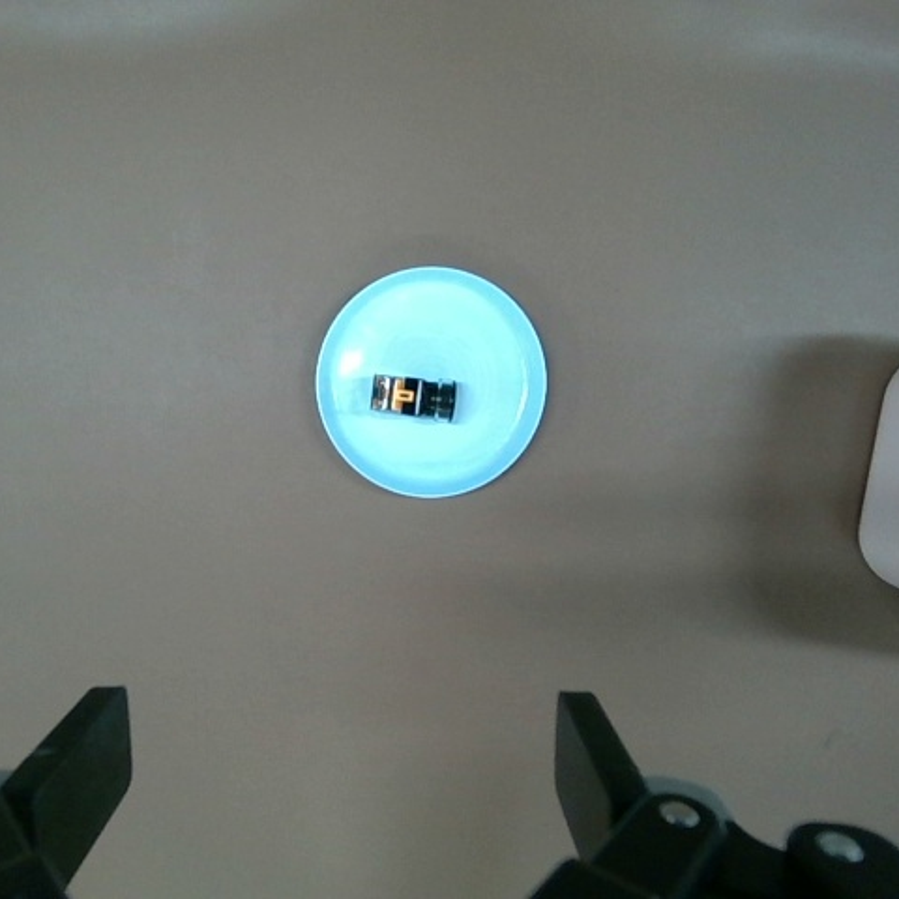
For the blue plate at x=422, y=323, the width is 18.7cm.
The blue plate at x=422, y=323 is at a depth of 59.8cm.
